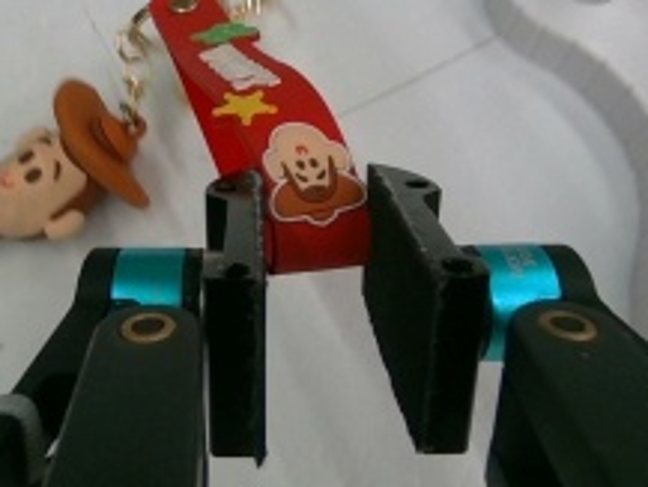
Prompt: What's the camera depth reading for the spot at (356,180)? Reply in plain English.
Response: In camera coordinates, the spot at (356,180) has a depth of 125 millimetres.

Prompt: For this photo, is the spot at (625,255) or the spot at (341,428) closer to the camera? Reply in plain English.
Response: Of the spot at (625,255) and the spot at (341,428), the camera is closer to the spot at (341,428).

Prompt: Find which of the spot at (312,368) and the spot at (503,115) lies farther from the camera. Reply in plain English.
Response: Depth comparison of the spot at (312,368) and the spot at (503,115): the farther is the spot at (503,115).

